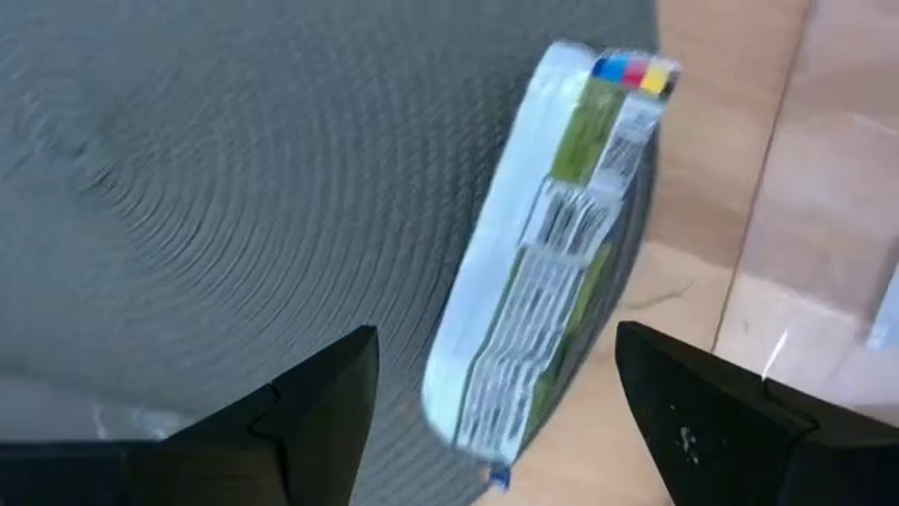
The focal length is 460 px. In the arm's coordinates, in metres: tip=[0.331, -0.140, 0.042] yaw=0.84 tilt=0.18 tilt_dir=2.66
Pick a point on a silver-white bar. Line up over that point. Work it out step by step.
Silver-white bar: pixel (541, 253)
Going straight down, the gripper lands at: (492, 310)
Error right in the picture: about 0.012 m
Error up in the picture: about 0.018 m
Picture right, in the arm's axes = (cos(yaw), sin(yaw)) = (cos(0.84), sin(0.84)) = (0.667, 0.745)
Picture up, in the arm's axes = (-sin(yaw), cos(yaw)) = (-0.745, 0.667)
Move = error right * picture right + error up * picture up = 0.012 * (0.667, 0.745) + 0.018 * (-0.745, 0.667) = (-0.005, 0.021) m
Goal = tip + move = (0.331, -0.140) + (-0.005, 0.021) = (0.326, -0.119) m
Length of the move = sqrt((-0.005)^2 + 0.021^2) = 0.022 m
Already lined up (within 0.02 m)? 0.022 >= 0.02, so no
